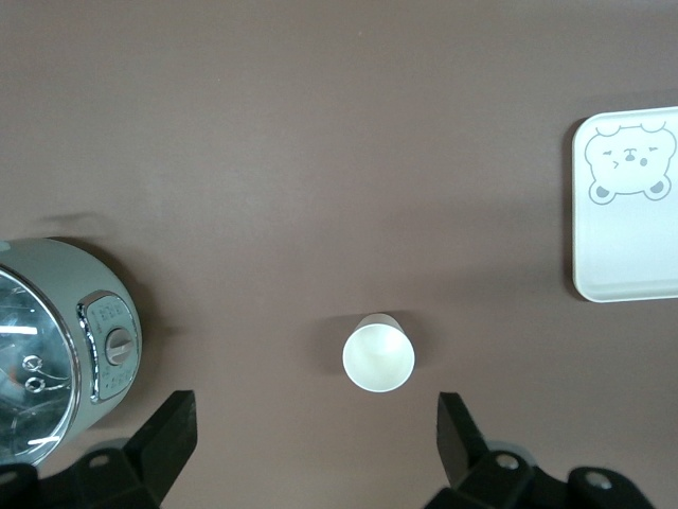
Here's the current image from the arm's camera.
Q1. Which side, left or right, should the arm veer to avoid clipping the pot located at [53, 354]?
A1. Right

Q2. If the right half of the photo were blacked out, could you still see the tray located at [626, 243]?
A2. No

